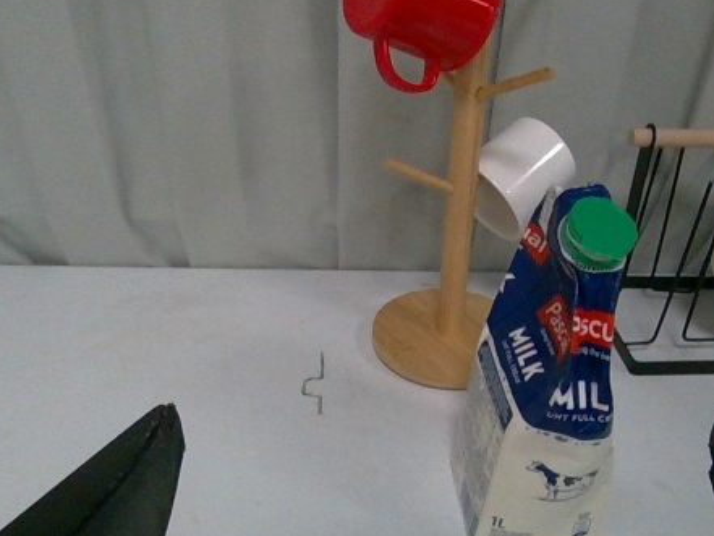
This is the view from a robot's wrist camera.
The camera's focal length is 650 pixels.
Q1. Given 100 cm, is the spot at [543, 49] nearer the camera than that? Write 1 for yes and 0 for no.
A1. 1

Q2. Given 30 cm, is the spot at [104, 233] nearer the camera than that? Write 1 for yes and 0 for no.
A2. 0

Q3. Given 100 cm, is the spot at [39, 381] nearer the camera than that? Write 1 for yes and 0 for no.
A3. 1

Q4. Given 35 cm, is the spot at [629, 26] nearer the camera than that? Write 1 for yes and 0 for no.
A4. 0

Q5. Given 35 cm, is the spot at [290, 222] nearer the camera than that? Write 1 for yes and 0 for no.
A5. 0

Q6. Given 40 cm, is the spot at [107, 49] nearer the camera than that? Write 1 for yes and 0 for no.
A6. 0

